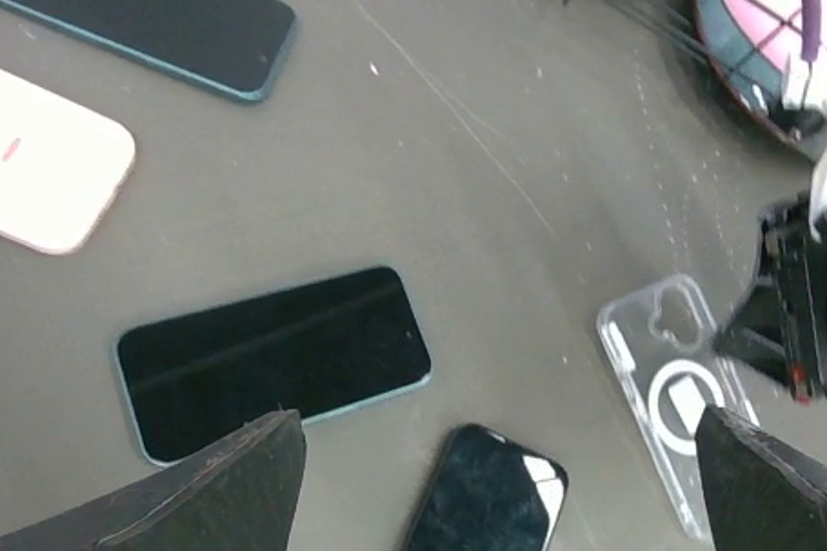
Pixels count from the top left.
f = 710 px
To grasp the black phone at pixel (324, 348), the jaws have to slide left.
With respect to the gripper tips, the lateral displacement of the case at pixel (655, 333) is 9.9 cm right.
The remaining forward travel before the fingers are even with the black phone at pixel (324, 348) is 14.9 cm.
